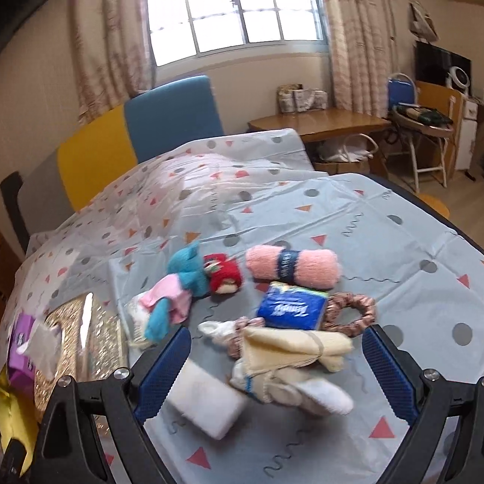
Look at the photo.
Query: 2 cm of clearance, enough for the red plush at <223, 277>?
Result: no
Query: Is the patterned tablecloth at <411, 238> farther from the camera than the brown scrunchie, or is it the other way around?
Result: the patterned tablecloth
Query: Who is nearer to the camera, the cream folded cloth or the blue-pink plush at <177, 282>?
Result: the cream folded cloth
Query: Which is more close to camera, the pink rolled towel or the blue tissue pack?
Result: the blue tissue pack
